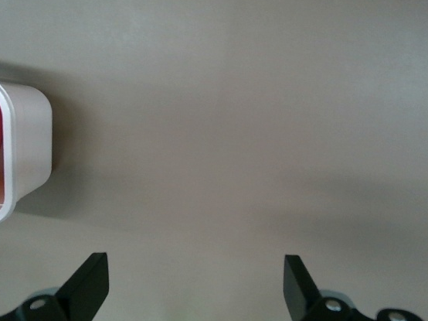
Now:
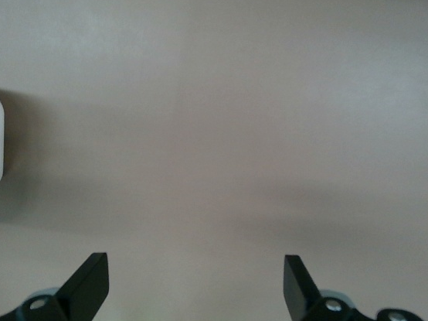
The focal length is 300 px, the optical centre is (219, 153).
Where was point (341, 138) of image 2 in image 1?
[402, 134]
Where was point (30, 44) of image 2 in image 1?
[75, 42]
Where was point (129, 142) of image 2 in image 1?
[171, 139]
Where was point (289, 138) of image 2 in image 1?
[341, 134]
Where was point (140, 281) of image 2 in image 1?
[182, 280]
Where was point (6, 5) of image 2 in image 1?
[53, 4]
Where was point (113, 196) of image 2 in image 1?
[156, 194]
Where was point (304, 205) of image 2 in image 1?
[357, 207]
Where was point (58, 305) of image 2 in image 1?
on the gripper
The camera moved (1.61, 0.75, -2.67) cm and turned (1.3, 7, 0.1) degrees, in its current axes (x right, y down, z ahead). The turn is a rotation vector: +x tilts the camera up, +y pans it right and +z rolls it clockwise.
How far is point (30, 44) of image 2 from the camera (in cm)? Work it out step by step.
In image 1: (75, 42)
Lens distortion: small
With the camera's turn undone = (75, 42) rotated by (-1.3, -7, -0.1) degrees = (28, 43)
Parallax in x = 28 - 30 = -2 px, too small to triangulate
Estimated depth ≈ 53.0 cm
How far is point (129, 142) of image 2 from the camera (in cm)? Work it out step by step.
In image 1: (171, 139)
Lens distortion: small
With the camera's turn undone = (171, 139) rotated by (-1.3, -7, -0.1) degrees = (132, 146)
Parallax in y = 146 - 142 = 4 px, too small to triangulate
Estimated depth ≈ 56.9 cm
